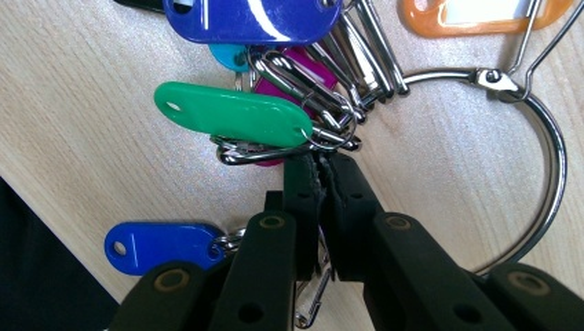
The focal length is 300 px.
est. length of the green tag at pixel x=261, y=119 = 1.9 in
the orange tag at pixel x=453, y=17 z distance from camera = 3.4 in
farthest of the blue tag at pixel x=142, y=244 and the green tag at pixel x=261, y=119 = The blue tag
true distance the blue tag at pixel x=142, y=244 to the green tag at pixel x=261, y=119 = 2.9 in
